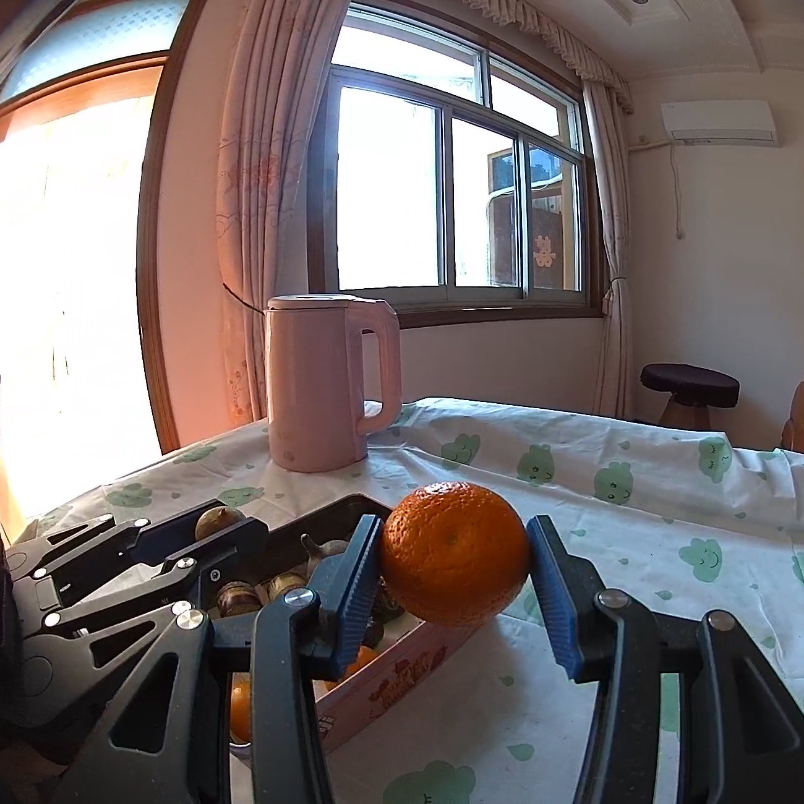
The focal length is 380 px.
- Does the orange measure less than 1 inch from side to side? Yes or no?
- No.
